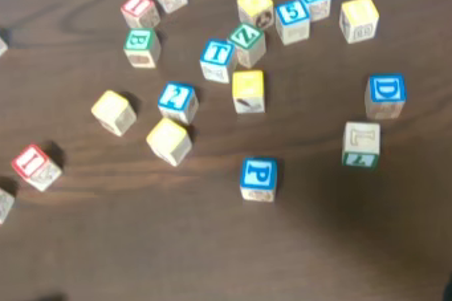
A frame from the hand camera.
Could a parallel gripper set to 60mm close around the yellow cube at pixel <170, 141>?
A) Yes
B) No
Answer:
A
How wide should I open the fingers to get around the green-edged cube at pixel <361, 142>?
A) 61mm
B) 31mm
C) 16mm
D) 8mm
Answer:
B
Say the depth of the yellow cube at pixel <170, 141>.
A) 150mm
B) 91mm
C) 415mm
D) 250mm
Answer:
C
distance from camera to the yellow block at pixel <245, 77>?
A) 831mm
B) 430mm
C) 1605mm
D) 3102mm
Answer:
B
